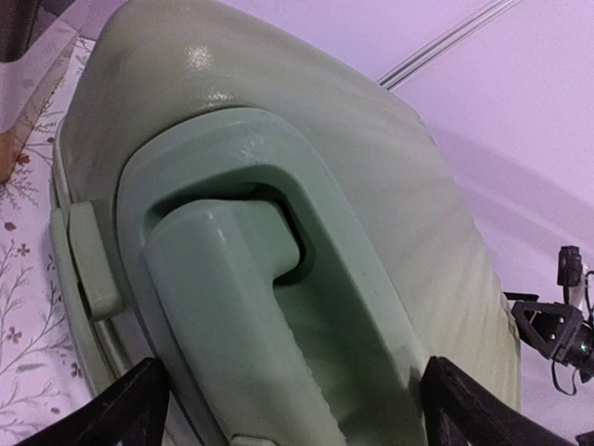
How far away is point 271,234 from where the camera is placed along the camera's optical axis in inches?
3.48

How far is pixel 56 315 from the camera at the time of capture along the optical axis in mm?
209

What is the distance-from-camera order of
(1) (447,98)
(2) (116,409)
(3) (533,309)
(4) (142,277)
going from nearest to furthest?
(2) (116,409), (4) (142,277), (3) (533,309), (1) (447,98)

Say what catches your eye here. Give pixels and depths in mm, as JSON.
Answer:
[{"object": "recessed handle", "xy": [232, 307], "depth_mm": 72}]

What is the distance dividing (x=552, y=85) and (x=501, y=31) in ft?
0.57

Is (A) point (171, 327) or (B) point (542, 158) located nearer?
(A) point (171, 327)

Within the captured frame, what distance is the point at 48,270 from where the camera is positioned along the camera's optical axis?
0.22 metres

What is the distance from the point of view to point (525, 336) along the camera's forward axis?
286mm

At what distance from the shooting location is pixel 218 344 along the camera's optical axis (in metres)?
0.07

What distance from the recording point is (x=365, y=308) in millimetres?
93

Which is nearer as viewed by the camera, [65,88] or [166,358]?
[166,358]

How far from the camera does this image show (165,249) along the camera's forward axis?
77 mm

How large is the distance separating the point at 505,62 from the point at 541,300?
1.756 ft

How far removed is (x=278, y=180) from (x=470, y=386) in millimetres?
80

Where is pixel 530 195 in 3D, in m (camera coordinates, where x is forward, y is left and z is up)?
(0.544, -0.503, 0.049)

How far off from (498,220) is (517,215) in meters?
0.04

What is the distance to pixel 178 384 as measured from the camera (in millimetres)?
85

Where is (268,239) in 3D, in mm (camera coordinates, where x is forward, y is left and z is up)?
(87, 7, -6)
